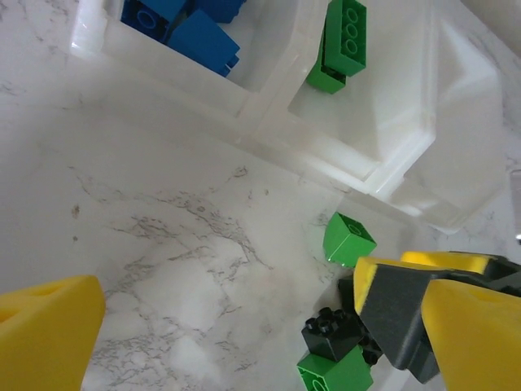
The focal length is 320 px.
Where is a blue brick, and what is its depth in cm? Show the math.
Position in the image: (199, 40)
Edge pixels: (179, 25), (238, 58)
Apparent span = √((238 − 179)² + (58 − 25)²) = 68 px
Actual span ≈ 4.5 cm
Distance from the camera = focal length × actual span / apparent span = 320 × 4.5 / 68 = 21.2 cm
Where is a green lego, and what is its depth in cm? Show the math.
Position in the image: (348, 240)
Edge pixels: (325, 233), (369, 253)
Apparent span = √((369 − 325)² + (253 − 233)²) = 48 px
Actual span ≈ 3.9 cm
Distance from the camera = focal length × actual span / apparent span = 320 × 3.9 / 48 = 26.0 cm
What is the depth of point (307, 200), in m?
0.28
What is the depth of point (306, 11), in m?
0.21
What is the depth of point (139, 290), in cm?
19.8
